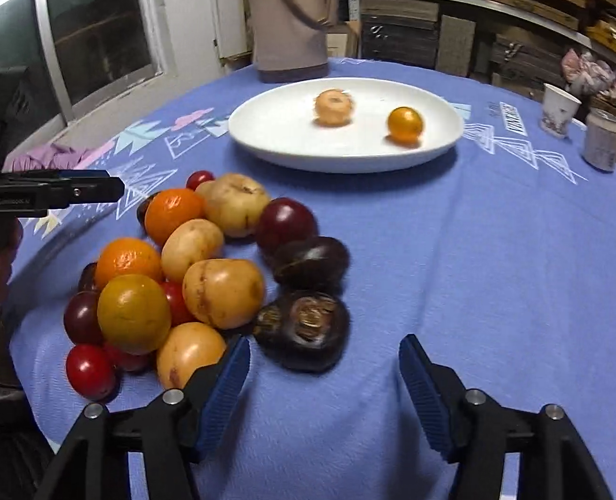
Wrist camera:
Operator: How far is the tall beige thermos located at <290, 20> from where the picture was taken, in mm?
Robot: 426 mm.
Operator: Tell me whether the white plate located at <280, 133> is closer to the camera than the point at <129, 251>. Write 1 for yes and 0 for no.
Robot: 0
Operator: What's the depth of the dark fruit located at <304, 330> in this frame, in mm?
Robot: 125 mm.
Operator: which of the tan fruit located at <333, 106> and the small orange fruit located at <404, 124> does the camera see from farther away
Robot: The tan fruit.
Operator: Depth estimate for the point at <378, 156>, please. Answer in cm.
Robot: 20 cm.
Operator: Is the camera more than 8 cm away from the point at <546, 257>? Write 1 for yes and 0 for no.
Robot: 1
